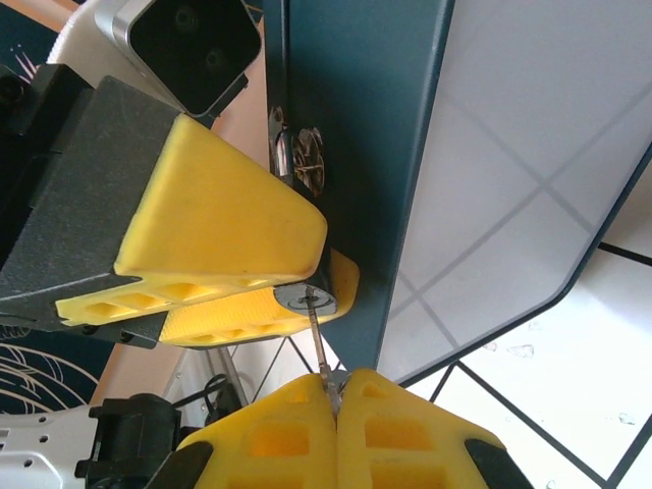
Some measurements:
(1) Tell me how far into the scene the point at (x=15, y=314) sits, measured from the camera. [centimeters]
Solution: Depth: 9.0 cm.
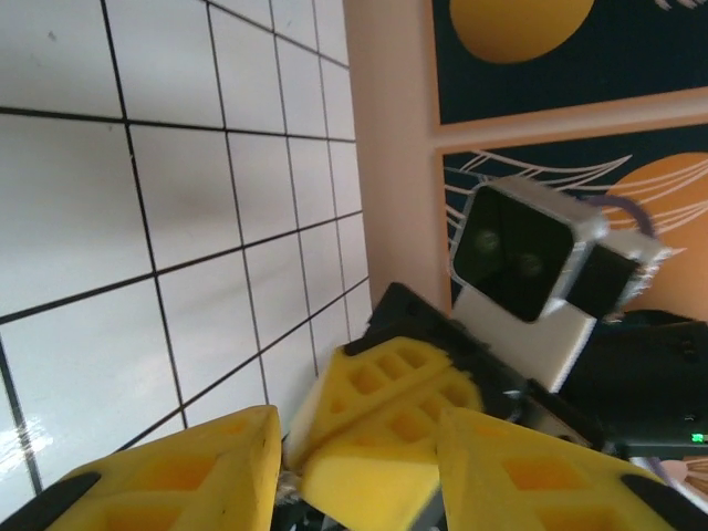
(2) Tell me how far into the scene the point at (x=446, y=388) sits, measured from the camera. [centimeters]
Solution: Depth: 14.2 cm.
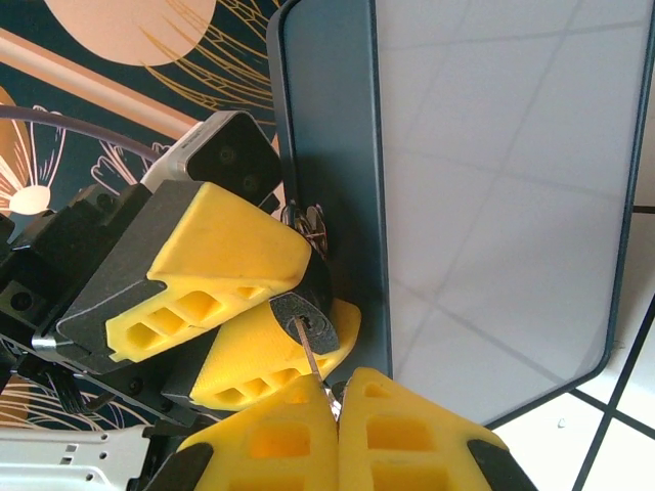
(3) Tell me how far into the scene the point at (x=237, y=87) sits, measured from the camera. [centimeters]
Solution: Depth: 65.9 cm.
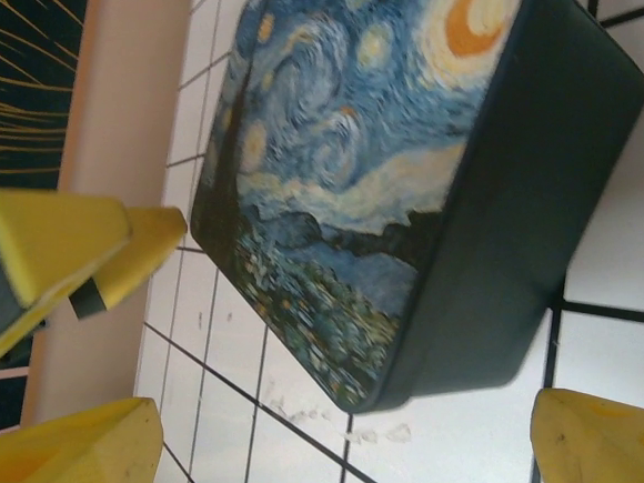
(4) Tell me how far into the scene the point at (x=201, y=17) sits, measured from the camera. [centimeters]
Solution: Depth: 53.8 cm.
